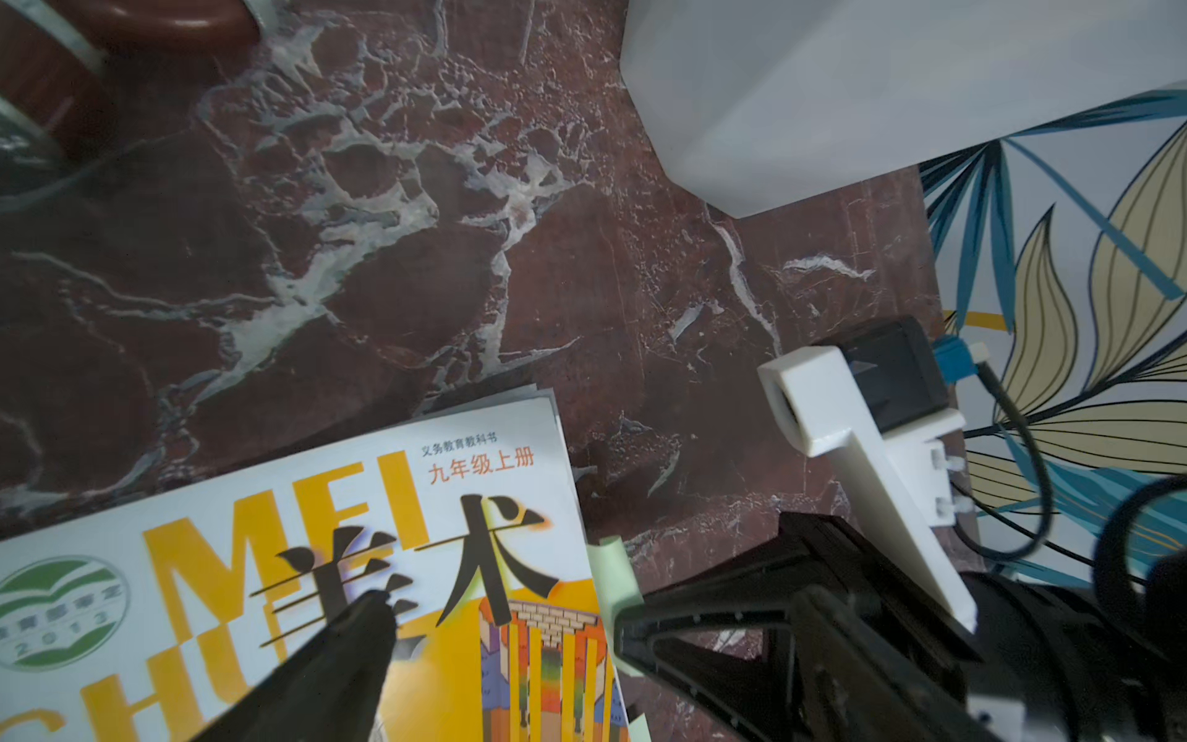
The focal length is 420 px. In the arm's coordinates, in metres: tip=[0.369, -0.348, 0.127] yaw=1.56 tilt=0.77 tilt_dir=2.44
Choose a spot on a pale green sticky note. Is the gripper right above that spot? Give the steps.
Pale green sticky note: pixel (616, 583)
Where the gripper would land: (492, 529)
Error right in the picture ≈ 0.043 m
Error up in the picture ≈ -0.021 m
Picture right, in the arm's axes = (cos(yaw), sin(yaw)) = (cos(1.56), sin(1.56)) = (0.011, 1.000)
Picture up, in the arm's axes = (-sin(yaw), cos(yaw)) = (-1.000, 0.011)
Move = error right * picture right + error up * picture up = 0.043 * (0.011, 1.000) + (-0.021) * (-1.000, 0.011) = (0.021, 0.043) m
New position = tip + move = (0.369, -0.348) + (0.021, 0.043) = (0.390, -0.305) m
Length of the move = sqrt(0.021^2 + 0.043^2) = 0.048 m
Lined up (within 0.02 m)? 0.048 >= 0.02, so no
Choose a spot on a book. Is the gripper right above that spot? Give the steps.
Book: pixel (162, 598)
Where the gripper would land: (492, 529)
Error right in the picture ≈ -0.096 m
Error up in the picture ≈ -0.013 m
Picture right, in the arm's axes = (cos(yaw), sin(yaw)) = (cos(1.56), sin(1.56)) = (0.011, 1.000)
Picture up, in the arm's axes = (-sin(yaw), cos(yaw)) = (-1.000, 0.011)
Move = error right * picture right + error up * picture up = -0.096 * (0.011, 1.000) + (-0.013) * (-1.000, 0.011) = (0.012, -0.096) m
New position = tip + move = (0.369, -0.348) + (0.012, -0.096) = (0.381, -0.444) m
Length of the move = sqrt(0.012^2 + (-0.096)^2) = 0.097 m
Lined up (within 0.02 m)? 0.097 >= 0.02, so no
